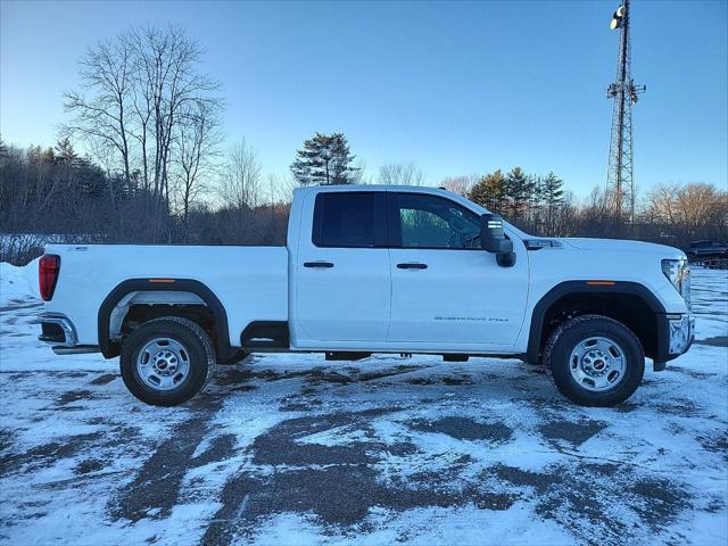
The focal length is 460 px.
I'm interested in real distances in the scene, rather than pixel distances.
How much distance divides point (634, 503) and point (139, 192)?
1211 inches

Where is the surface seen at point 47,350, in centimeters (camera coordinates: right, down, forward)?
(-471, 116, 690)

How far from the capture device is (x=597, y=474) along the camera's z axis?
322cm

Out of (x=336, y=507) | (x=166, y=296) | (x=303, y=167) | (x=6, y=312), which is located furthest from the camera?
(x=303, y=167)

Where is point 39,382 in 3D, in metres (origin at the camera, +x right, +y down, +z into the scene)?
(-3.74, 1.26, 5.34)

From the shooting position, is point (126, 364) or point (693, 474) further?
point (126, 364)

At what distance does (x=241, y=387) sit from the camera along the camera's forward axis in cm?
516

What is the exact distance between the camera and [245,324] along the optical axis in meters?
4.44

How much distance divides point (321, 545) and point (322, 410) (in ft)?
6.50

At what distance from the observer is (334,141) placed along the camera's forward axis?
145 feet

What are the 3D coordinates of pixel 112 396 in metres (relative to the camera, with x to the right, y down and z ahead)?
(-2.64, 1.29, 4.86)

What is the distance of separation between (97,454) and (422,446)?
2.48m

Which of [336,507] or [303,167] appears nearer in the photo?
[336,507]

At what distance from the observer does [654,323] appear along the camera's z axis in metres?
4.46

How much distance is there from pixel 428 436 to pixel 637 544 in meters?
1.61

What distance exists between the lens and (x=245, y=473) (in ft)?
10.5

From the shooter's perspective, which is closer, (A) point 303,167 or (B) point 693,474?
(B) point 693,474

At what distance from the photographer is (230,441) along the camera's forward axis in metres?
3.72

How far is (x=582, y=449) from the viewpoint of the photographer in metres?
3.59

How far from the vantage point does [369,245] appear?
4484 millimetres

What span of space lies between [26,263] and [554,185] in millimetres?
50144

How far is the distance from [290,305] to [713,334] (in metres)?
7.86

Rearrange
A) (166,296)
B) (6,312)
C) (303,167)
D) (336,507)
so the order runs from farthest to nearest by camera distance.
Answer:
1. (303,167)
2. (6,312)
3. (166,296)
4. (336,507)
